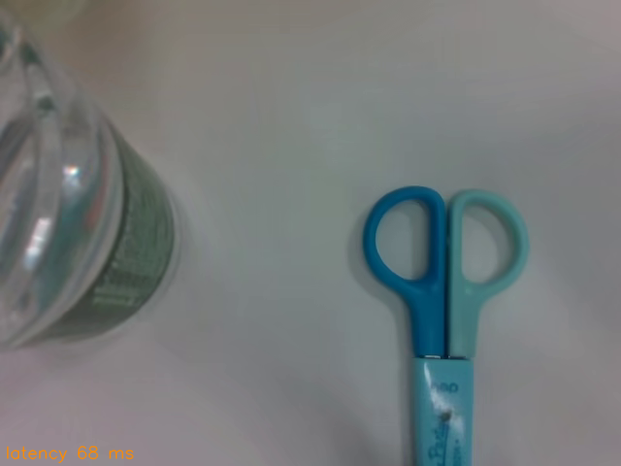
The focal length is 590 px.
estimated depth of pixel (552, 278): 19 cm
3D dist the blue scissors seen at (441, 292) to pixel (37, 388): 13 cm
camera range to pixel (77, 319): 12 cm
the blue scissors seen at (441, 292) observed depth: 19 cm
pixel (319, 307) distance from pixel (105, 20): 12 cm
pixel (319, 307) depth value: 19 cm
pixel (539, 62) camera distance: 20 cm
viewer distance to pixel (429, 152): 20 cm
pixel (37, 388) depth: 19 cm
